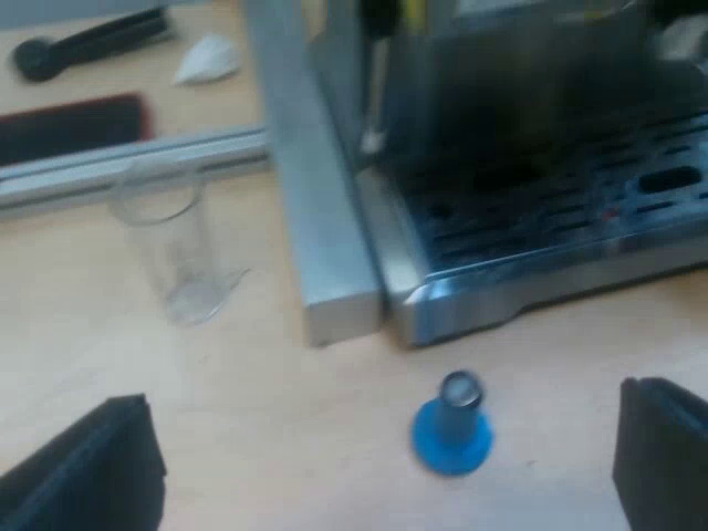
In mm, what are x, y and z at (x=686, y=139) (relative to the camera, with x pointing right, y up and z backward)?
(244, 108, -510)

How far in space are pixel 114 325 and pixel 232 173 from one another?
0.170 metres

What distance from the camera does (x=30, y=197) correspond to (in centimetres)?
55.4

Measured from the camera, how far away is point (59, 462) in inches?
3.60

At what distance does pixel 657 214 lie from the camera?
46.7cm

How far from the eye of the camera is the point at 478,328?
481 millimetres

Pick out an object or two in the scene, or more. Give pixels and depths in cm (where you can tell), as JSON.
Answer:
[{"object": "counter", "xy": [253, 430], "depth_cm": 43.7}, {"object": "blue tamper", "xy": [451, 429], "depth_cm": 38.6}, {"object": "measuring glass", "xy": [172, 248]}, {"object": "espresso machine", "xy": [530, 210], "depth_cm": 47.1}]

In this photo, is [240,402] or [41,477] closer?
[41,477]

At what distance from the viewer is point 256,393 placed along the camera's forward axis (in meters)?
0.453

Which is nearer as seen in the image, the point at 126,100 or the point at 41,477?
the point at 41,477

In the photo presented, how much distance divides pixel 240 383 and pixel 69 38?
436 millimetres

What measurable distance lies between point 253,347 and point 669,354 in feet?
0.947

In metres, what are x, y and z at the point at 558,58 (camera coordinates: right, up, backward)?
(0.136, 0.157, -0.471)

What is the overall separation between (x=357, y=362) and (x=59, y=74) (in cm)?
45.3

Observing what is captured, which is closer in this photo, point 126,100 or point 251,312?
point 251,312

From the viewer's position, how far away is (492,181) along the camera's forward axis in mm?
491

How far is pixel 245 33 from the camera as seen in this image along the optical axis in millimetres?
712

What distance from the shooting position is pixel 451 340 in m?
0.475
